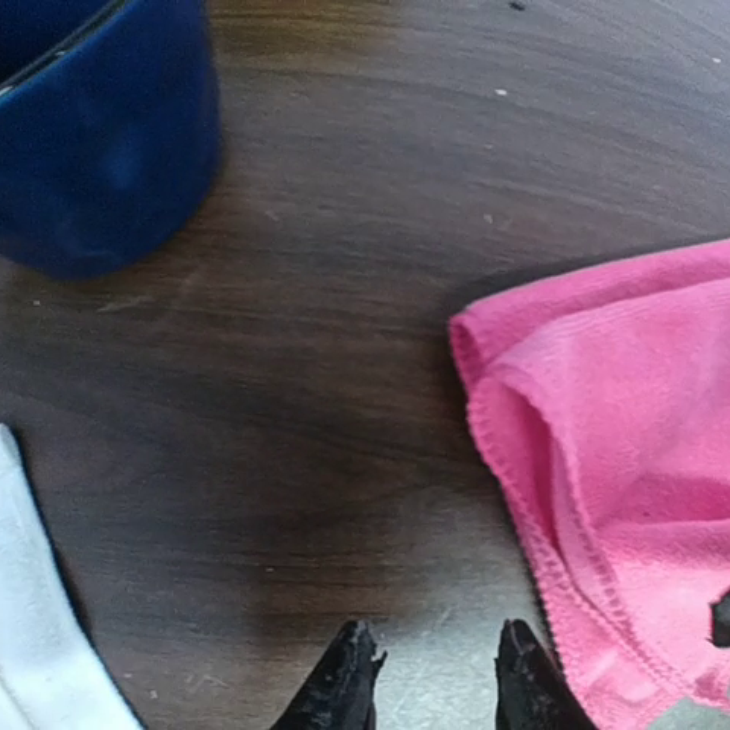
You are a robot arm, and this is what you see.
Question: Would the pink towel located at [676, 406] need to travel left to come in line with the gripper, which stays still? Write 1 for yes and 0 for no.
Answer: 1

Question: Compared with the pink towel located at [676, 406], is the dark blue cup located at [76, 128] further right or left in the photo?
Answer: left

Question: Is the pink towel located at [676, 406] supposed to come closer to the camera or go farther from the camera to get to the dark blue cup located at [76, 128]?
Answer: closer

